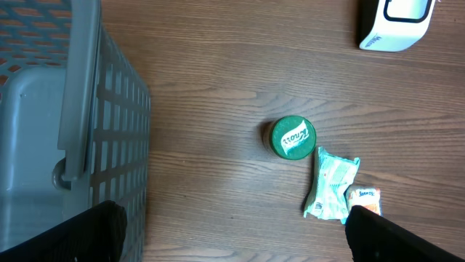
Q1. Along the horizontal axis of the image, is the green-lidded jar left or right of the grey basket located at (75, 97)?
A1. right

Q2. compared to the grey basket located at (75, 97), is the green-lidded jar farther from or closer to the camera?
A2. farther

